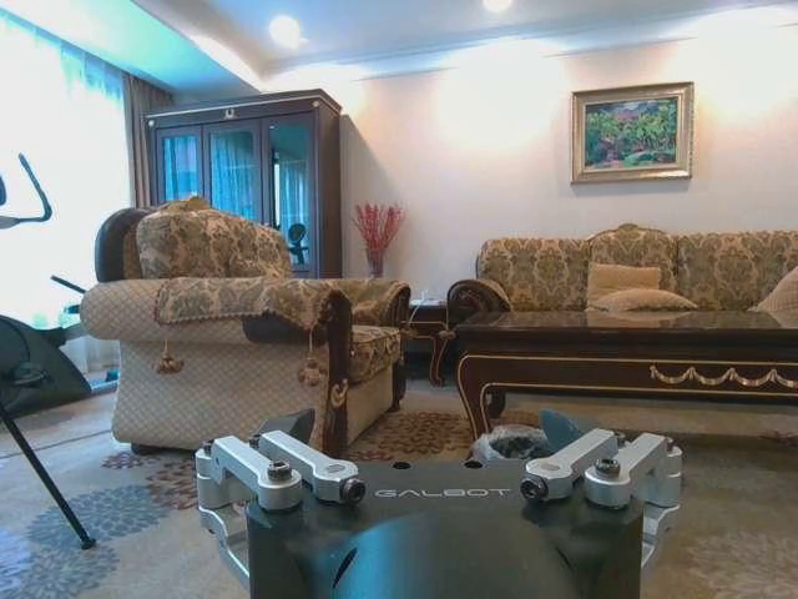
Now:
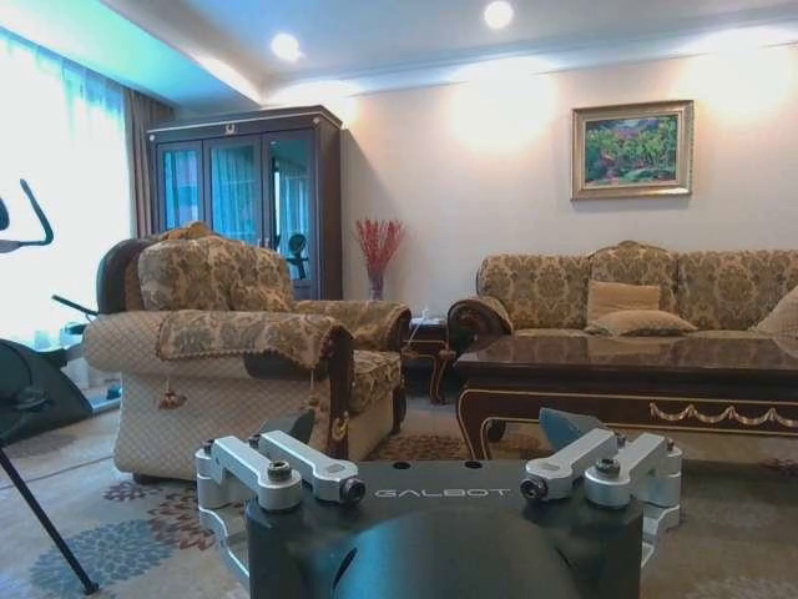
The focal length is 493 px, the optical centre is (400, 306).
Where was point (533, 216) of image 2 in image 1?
[532, 200]
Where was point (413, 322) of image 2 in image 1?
[412, 303]
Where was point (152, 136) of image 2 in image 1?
[151, 121]
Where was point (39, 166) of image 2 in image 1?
[38, 148]
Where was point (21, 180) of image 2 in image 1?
[20, 155]
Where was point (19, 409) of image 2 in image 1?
[17, 385]
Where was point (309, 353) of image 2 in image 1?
[308, 314]
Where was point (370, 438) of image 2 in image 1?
[370, 411]
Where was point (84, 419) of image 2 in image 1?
[82, 399]
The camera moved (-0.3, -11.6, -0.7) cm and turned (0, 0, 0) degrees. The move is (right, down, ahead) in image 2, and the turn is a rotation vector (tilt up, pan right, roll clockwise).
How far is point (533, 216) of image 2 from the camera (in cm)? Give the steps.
Same point in image 1: (532, 200)
Lens distortion: small
Without the rotation = (532, 200) rotated by (0, 0, 0) degrees = (532, 200)
Shift in y = 200 - 216 = -16 px
Pixels from centre = 200 - 306 = -106 px
Depth = (focal length * move down - pixels from centre * move ahead) / shift = (493 * (-11.6) - (-106) * (-0.7)) / (-16) = (-5718.8 - 74.2) / (-16) = -5793 / (-16) = 362.1 cm
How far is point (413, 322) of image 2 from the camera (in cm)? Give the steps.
Same point in image 1: (412, 303)
Lens distortion: small
Without the rotation = (412, 303) rotated by (0, 0, 0) degrees = (412, 303)
Shift in y = 303 - 322 = -19 px
Pixels from centre = 303 - 306 = -3 px
Depth = (focal length * move down - pixels from centre * move ahead) / shift = (493 * (-11.6) - (-3) * (-0.7)) / (-19) = (-5718.8 - 2.1) / (-19) = -5720.9 / (-19) = 301.1 cm
